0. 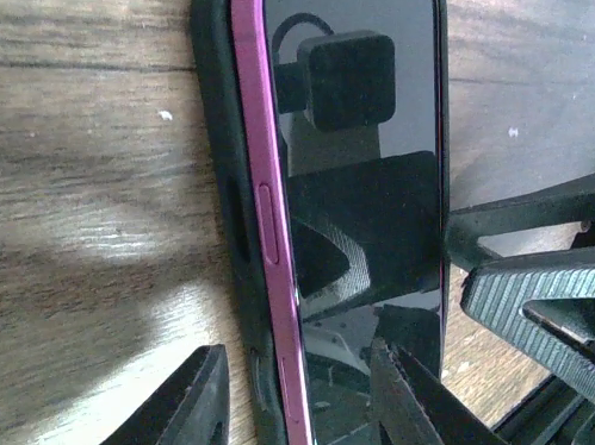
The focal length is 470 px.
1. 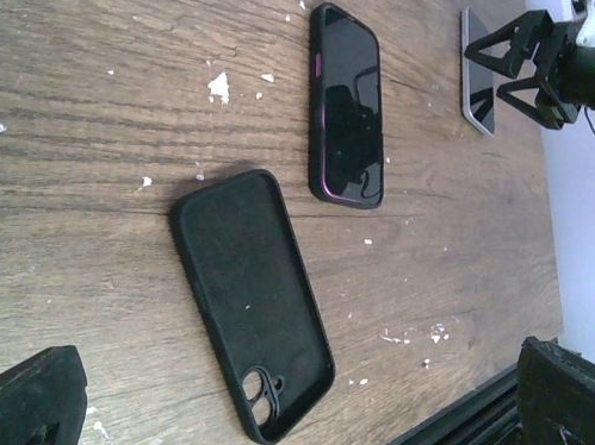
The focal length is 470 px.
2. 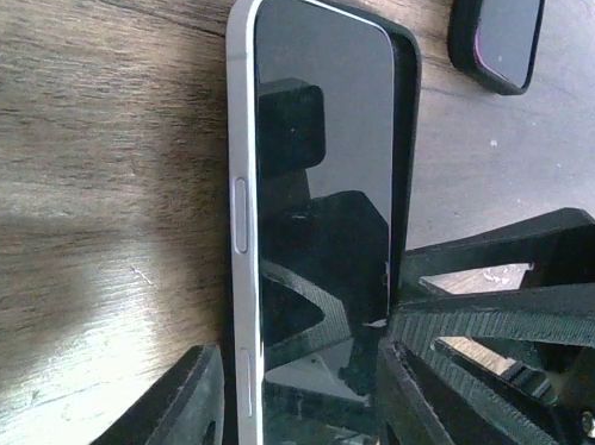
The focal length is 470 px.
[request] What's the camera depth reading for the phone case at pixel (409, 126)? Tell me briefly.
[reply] I'd estimate 6.7 in.
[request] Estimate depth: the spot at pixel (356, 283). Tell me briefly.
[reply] Roughly 6.3 in.
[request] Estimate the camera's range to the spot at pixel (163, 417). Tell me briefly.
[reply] Approximately 2.5 in.
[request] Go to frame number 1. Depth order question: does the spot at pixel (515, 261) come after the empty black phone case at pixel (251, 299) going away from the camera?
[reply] Yes.
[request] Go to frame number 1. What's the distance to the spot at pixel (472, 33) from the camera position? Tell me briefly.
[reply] The depth is 21.3 in.
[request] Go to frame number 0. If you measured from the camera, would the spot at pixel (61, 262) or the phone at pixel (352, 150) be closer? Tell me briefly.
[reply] Pretty sure it's the spot at pixel (61, 262).
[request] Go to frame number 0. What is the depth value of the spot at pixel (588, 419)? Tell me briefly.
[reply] About 13.1 in from the camera.
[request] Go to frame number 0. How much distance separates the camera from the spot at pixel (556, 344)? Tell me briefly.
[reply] 5.0 in, roughly.
